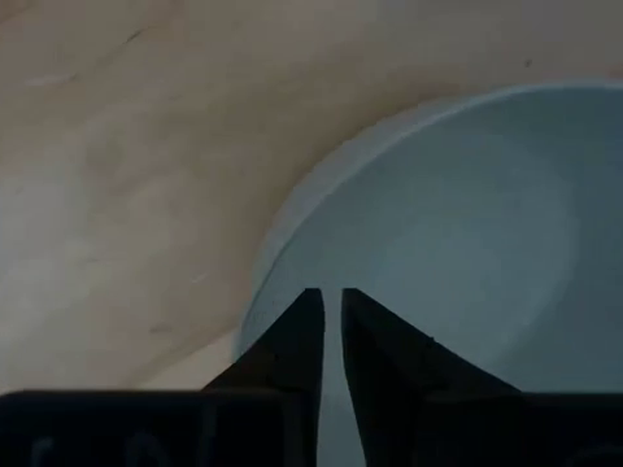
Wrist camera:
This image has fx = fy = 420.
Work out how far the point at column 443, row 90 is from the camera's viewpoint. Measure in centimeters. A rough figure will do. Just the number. 15
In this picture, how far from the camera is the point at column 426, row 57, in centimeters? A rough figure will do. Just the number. 14
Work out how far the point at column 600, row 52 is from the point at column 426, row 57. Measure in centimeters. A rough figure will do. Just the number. 7
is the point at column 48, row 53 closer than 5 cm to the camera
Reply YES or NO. NO
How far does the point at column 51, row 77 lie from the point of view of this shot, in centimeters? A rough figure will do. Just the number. 12
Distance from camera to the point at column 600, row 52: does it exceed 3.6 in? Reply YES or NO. YES
